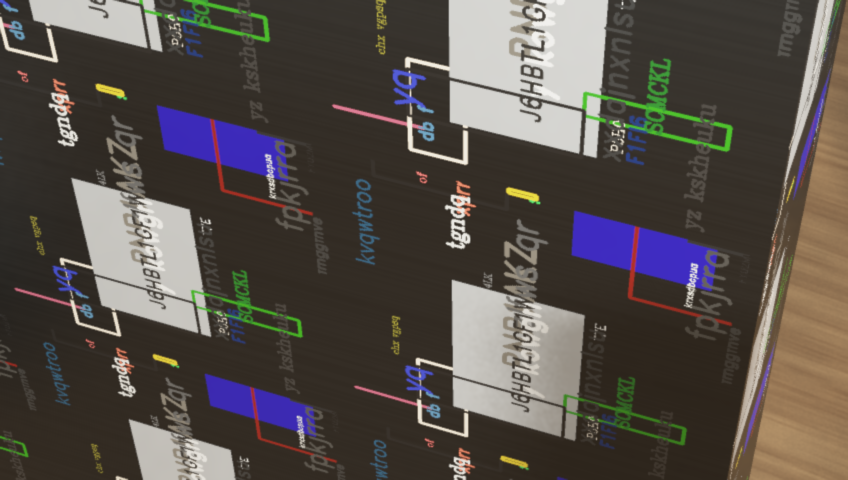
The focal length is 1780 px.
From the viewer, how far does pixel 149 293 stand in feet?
1.132

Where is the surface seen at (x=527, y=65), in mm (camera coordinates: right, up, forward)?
(15, 26, 266)

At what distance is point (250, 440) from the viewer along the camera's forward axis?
0.371 meters

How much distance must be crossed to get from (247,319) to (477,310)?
0.051m

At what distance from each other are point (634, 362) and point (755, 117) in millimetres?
64

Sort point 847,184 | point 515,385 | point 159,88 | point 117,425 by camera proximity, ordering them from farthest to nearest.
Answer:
point 847,184 → point 117,425 → point 515,385 → point 159,88

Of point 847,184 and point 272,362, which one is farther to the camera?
point 847,184

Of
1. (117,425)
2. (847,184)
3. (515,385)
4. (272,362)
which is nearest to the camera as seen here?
(515,385)

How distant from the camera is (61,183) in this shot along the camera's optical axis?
1.081 feet

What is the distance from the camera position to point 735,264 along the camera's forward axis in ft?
0.921

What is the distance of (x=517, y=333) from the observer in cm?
31.3

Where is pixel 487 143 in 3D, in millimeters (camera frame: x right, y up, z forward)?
(10, 15, 281)

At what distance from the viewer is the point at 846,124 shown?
0.592 meters

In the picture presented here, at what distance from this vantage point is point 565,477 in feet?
1.114

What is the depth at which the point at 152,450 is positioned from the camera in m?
0.388

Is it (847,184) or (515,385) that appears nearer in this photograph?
(515,385)

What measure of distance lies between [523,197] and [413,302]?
0.039 metres

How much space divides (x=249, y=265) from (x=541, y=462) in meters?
0.067

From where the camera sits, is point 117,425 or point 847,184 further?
point 847,184

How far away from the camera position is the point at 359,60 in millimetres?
278

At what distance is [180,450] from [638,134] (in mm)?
156

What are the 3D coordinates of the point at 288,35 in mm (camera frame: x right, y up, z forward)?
(-21, 32, 280)
